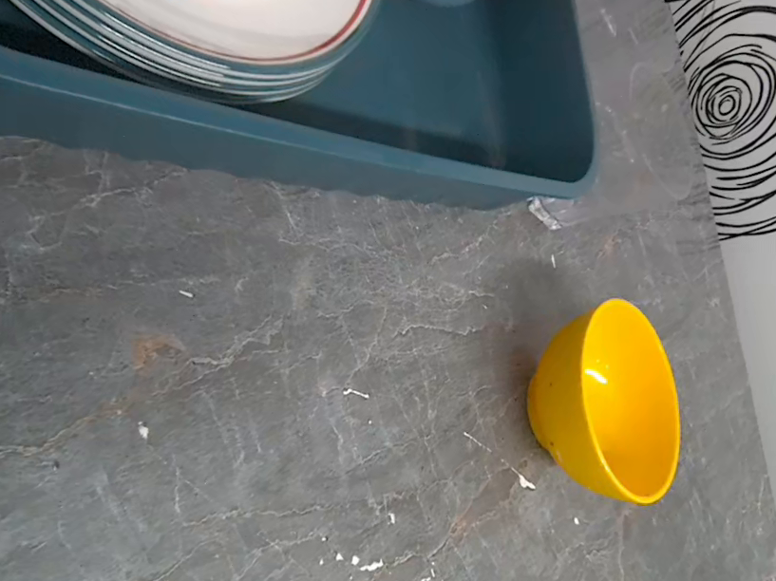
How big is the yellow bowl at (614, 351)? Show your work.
True size ≈ 11.2 cm
Opposite edges: (563, 329), (662, 495)
Size in the image = sqrt((662 - 563)^2 + (495 - 329)^2) = 193 px
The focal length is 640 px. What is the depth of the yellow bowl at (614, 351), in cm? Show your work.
Depth = focal length * true size / size in the image = 640 * 11.2 / 193 = 37.1 cm
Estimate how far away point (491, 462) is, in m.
0.364
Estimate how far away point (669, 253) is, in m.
0.595
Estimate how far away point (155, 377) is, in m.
0.240
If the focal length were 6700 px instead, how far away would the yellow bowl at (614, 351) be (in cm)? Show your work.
Depth = focal length * true size / size in the image = 6700 * 11.2 / 193 = 388.8 cm
